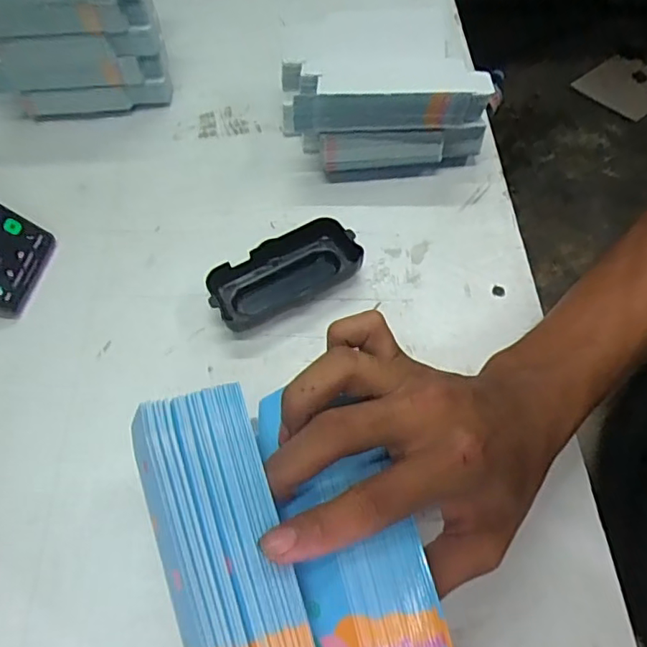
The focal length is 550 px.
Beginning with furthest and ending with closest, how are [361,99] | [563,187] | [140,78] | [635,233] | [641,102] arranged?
[641,102]
[563,187]
[140,78]
[361,99]
[635,233]

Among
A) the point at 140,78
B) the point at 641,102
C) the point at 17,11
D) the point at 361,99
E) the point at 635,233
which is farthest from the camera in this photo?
the point at 641,102

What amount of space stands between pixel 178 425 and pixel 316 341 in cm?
16.3

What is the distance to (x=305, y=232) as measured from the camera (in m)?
0.413

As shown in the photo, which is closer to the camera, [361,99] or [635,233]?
[635,233]

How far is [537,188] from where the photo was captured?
4.483ft

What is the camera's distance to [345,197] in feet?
1.505

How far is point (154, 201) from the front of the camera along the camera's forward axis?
46.3 centimetres

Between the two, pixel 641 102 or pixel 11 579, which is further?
pixel 641 102

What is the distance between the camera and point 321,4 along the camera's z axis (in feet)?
1.981

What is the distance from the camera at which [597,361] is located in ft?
0.954

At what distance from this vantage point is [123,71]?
496mm

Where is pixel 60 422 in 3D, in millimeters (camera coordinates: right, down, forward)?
(-172, 65, 362)

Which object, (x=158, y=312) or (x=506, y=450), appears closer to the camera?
(x=506, y=450)

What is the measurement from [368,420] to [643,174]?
57.13 inches

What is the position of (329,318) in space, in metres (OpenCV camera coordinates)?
(0.004, -0.004, 0.397)

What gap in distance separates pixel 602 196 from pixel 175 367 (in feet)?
4.308

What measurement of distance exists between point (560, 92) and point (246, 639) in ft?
5.622

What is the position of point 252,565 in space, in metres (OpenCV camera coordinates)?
(-0.026, 0.091, 0.207)

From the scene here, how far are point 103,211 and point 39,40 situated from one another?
155 mm

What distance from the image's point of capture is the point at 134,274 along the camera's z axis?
436mm

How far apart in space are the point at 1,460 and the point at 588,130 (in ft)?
5.094

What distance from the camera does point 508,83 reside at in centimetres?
150.9
